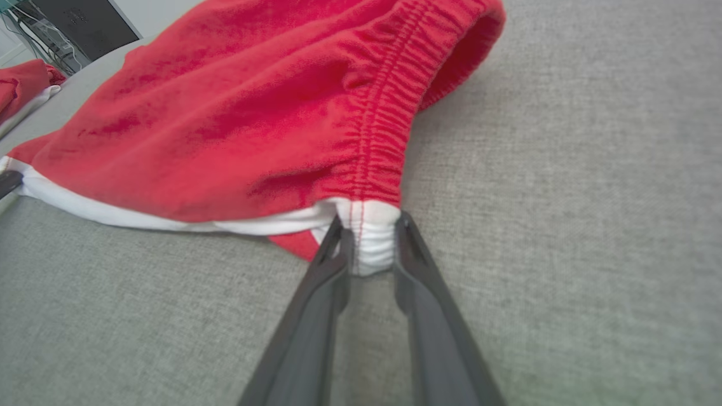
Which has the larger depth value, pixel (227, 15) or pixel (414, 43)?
pixel (227, 15)
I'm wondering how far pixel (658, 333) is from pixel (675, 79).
approximately 9.4 cm
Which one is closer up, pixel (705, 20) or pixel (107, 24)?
pixel (705, 20)
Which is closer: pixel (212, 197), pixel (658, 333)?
pixel (658, 333)
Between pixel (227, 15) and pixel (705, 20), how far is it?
approximately 20.1 cm
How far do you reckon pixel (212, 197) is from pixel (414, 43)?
approximately 8.8 cm
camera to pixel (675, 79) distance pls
approximately 10.0 cm
